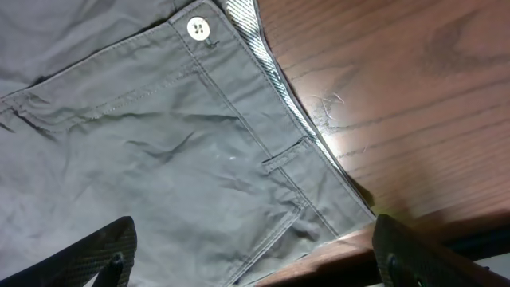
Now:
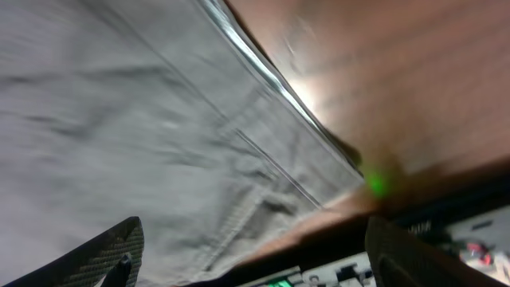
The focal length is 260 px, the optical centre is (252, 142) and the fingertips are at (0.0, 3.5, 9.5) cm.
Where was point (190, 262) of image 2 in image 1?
[222, 274]
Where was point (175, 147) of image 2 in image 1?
[231, 176]
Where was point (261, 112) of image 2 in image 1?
[300, 156]
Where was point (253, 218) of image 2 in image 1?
[281, 240]
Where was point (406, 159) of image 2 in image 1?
[413, 204]
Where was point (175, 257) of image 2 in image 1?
[211, 268]
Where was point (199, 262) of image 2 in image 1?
[230, 275]
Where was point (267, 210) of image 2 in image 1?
[294, 235]
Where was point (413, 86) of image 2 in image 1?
[421, 146]
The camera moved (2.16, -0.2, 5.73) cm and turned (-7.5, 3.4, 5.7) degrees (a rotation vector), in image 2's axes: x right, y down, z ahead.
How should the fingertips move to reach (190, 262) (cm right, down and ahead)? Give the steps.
Same point in image 1: (222, 274)
Lens distortion: small
Corrected for the turn = (222, 274) rotated by (7.5, -3.4, -5.7) degrees = (219, 237)
Parallax in x = 219 − 190 = 29 px
Pixels from centre = 219 − 252 = -33 px
Depth = (focal length × move right − pixels from centre × move ahead) ÷ parallax = (260 × 2.16 − (-33) × 5.73) ÷ 29 = (561.6 − (-189.09)) ÷ 29 = 750.69 ÷ 29 = 25.9 cm
Right of the camera ≈ -6.3 cm
Down from the camera ≈ 12.1 cm
Offset = (right, down, depth) − fingertips = (-6.3, 12.1, 25.9) − (0.0, 3.5, 9.5) = (-6.3, 8.6, 16.4) cm
If I closed now, would that point be between the fingertips? no
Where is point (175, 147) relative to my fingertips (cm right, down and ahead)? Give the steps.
Same point in image 1: (231, 176)
Lens distortion: small
Corrected for the turn = (231, 176) rotated by (7.5, -3.4, -5.7) degrees = (217, 145)
Parallax in x = 217 − 175 = 42 px
Pixels from centre = 217 − 252 = -35 px
Depth = (focal length × move right − pixels from centre × move ahead) ÷ parallax = (260 × 2.16 − (-35) × 5.73) ÷ 42 = (561.6 − (-200.55)) ÷ 42 = 762.15 ÷ 42 = 18.1 cm
Right of the camera = (x − centre x) × depth ÷ focal length = (175 − 252) × 18.1 ÷ 260 = -5.4 cm
Down from the camera = (y − centre y) × depth ÷ focal length = (147 − 142) × 18.1 ÷ 260 = 0.3 cm
Offset = (right, down, depth) − fingertips = (-5.4, 0.3, 18.1) − (0.0, 3.5, 9.5) = (-5.4, -3.2, 8.6) cm
If I closed now, would that point be between the fingertips? no
